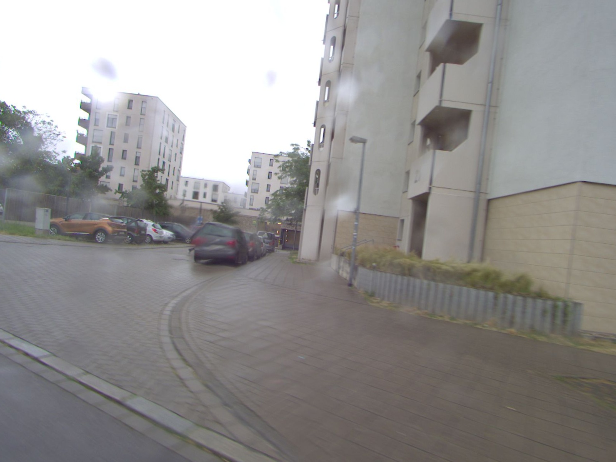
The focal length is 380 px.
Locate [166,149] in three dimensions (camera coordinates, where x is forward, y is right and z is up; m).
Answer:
(72.94, -27.35, 15.01)

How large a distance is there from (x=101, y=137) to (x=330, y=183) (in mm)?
59201

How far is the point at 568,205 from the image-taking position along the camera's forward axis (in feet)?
28.1

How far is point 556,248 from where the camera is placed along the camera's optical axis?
876cm

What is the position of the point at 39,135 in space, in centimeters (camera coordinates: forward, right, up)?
(4126, -2947, 1001)

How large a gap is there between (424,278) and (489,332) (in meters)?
1.92

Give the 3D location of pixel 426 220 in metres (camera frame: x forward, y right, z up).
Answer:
(14.59, 4.50, 0.38)

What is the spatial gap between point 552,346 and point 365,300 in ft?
13.3

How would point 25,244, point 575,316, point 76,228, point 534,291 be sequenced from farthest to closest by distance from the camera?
point 76,228 > point 25,244 > point 534,291 > point 575,316

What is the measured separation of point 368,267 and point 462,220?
345 cm

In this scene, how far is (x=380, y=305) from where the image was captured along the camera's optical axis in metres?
9.41

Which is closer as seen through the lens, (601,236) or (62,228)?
(601,236)

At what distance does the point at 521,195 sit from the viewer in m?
10.4

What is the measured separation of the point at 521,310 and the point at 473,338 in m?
1.78

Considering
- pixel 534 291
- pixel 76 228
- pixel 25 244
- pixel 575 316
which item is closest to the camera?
pixel 575 316

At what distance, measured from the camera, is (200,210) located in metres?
66.2

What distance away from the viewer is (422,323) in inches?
303

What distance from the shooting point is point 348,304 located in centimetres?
898

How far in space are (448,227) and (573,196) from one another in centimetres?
384

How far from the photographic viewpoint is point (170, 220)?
40.4 metres

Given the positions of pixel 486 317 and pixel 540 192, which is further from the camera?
pixel 540 192

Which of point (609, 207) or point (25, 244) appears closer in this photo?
point (609, 207)

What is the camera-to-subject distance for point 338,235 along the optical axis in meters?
21.7
